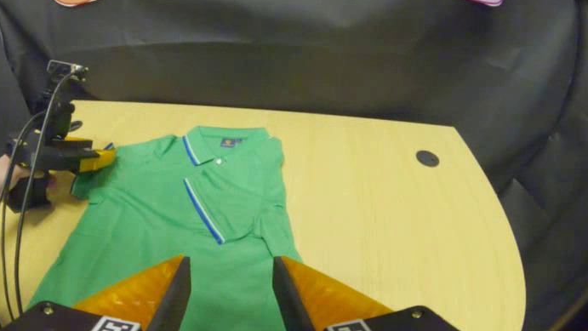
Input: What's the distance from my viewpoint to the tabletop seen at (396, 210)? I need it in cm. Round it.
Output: 42 cm.
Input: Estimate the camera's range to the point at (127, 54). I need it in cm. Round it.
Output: It's about 53 cm away.
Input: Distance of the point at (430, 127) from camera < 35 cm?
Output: No
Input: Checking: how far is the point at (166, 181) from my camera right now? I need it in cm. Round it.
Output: Around 42 cm.
